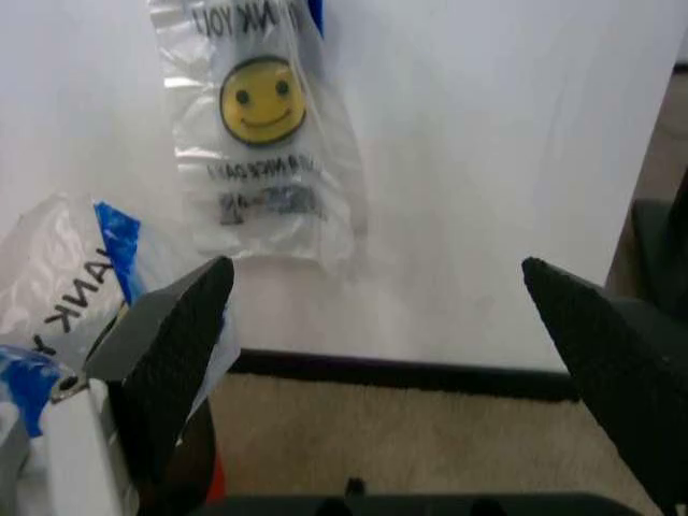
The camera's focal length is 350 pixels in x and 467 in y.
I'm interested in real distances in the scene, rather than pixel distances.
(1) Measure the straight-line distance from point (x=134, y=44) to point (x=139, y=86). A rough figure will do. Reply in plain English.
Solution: Somewhere around 5 cm.
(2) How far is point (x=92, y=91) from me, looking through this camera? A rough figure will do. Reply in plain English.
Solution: About 57 cm.
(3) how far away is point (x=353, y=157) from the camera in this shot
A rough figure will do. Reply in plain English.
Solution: It's 51 cm away.
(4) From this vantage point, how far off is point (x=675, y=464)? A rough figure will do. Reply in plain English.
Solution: That's 7 cm.
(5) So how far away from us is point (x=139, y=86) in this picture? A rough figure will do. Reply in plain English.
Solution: It's 56 cm away.
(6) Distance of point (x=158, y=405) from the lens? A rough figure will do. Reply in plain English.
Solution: Roughly 8 cm.
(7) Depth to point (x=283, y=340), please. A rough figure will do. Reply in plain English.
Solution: Approximately 75 cm.
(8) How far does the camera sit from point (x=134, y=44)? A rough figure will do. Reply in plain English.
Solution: About 53 cm from the camera.
